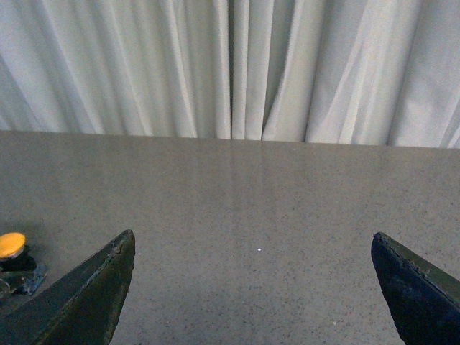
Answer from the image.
From the fingertips, how far forward (along the gripper axis) is the yellow button? Roughly is fine.
Answer:
About 16 cm along the axis.
Give me the side offset to the yellow button, measured from the fingertips. Roughly is fine.
Answer:
Something like 26 cm to the left.
up or down in the cam view to aim at the yellow button
Answer:
Move the hand down.
